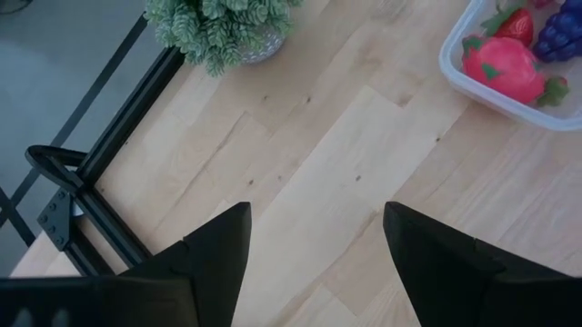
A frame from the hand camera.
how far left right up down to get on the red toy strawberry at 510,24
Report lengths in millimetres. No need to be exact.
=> right 178, up 85
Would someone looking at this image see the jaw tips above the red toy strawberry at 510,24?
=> No.
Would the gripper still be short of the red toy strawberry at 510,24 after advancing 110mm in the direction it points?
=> Yes.
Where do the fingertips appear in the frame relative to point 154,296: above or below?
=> Above.
